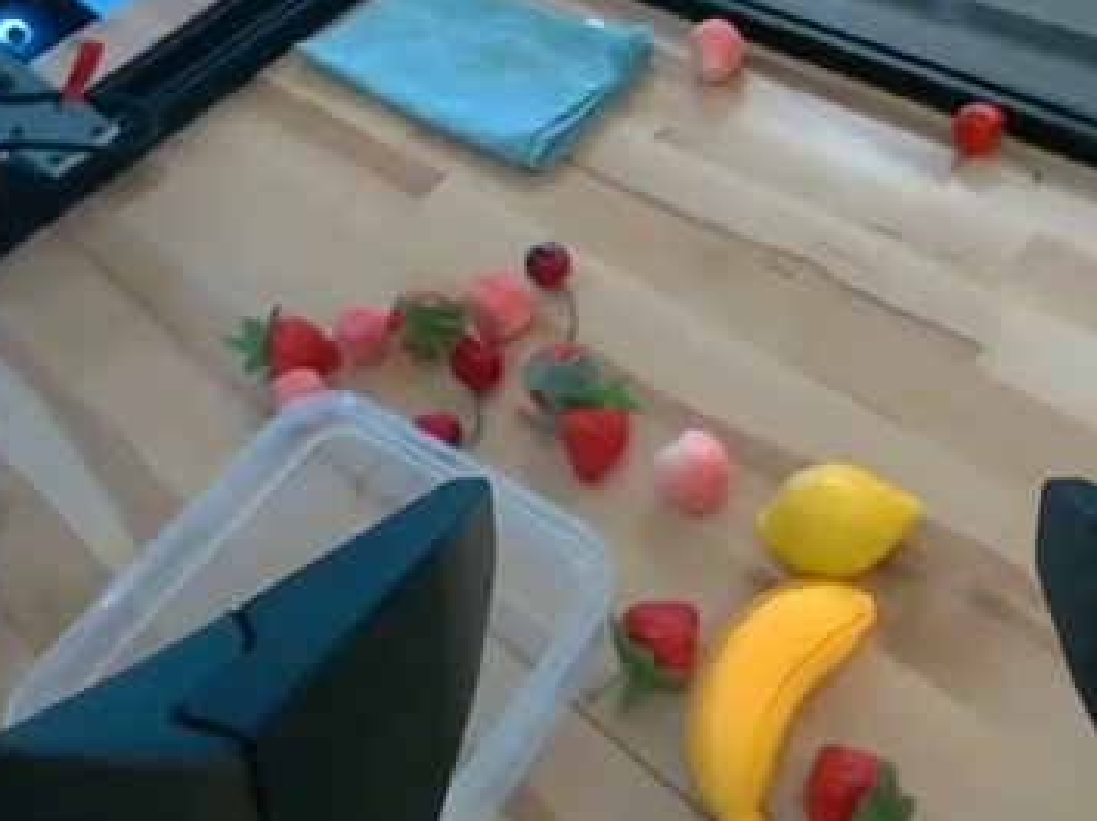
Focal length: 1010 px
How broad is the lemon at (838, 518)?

4.7 centimetres

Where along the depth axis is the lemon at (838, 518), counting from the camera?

It's about 38.2 centimetres away.

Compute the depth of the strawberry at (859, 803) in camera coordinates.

Estimated at 32.7 centimetres.

